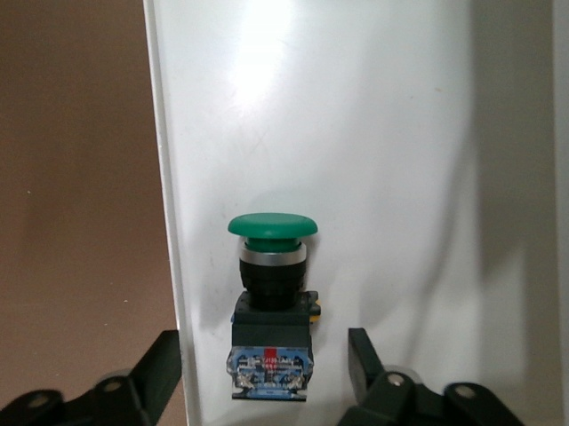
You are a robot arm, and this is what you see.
the drawer located at (373,133) fingertip range	111 mm
the button located at (271,294) fingertip range	31 mm
